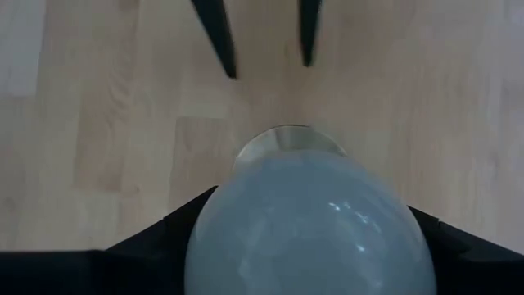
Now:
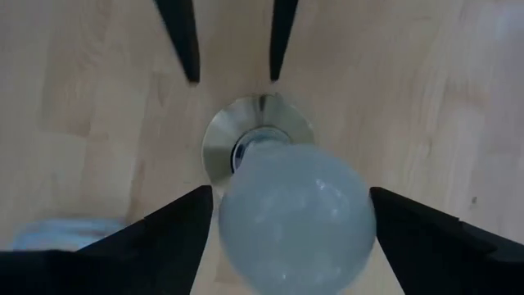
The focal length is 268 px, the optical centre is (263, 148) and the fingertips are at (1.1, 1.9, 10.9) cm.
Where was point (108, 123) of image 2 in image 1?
[137, 176]
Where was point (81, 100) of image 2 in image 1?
[110, 155]
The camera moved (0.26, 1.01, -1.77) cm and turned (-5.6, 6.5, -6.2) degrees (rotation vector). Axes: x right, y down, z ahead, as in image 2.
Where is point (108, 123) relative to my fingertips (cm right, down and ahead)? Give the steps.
Match in image 1: (137, 176)
Lens distortion: small, but the point shifts too little to triangulate reliably
Depth ≈ 22.7 cm
Right of the camera ≈ -13.3 cm
Down from the camera ≈ -2.2 cm
Offset = (right, down, depth) − fingertips = (-13.3, -2.2, 22.7) − (1.1, 1.9, 10.9) = (-14.4, -4.1, 11.8) cm
If I closed now, would that point be between the fingertips? no
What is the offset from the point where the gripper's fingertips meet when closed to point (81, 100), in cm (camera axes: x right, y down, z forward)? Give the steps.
Match in image 1: (110, 155)
Lens distortion: small, but the point shifts too little to triangulate reliably
Depth ≈ 22.5 cm
Right of the camera ≈ -15.6 cm
Down from the camera ≈ -4.1 cm
Offset = (right, down, depth) − fingertips = (-15.6, -4.1, 22.5) − (1.1, 1.9, 10.9) = (-16.7, -6.0, 11.6) cm
If I closed now, would that point be between the fingertips? no
